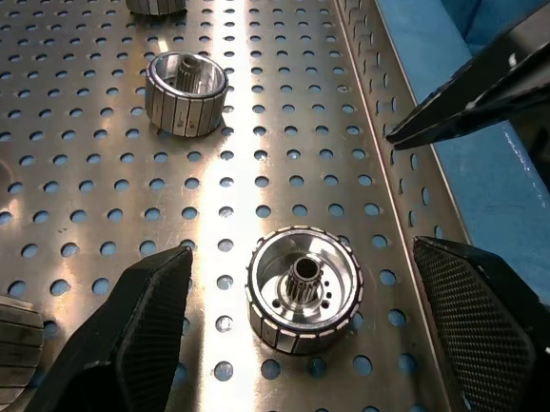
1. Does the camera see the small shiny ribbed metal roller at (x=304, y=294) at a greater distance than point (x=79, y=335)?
yes
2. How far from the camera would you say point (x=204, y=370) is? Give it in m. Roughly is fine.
0.11 m
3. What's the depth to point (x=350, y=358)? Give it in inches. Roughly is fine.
5 in
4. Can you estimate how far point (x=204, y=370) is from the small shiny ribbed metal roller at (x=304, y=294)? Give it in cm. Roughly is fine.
4 cm
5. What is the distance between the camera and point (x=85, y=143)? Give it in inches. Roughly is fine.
6 in
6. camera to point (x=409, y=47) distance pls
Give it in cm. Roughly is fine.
20 cm
